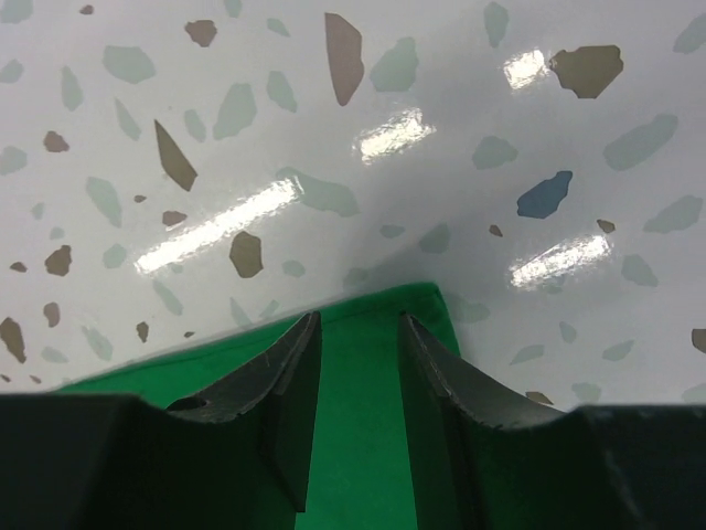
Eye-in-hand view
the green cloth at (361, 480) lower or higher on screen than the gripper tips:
lower
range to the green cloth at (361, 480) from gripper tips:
0.089 m
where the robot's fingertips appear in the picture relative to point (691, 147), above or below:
below
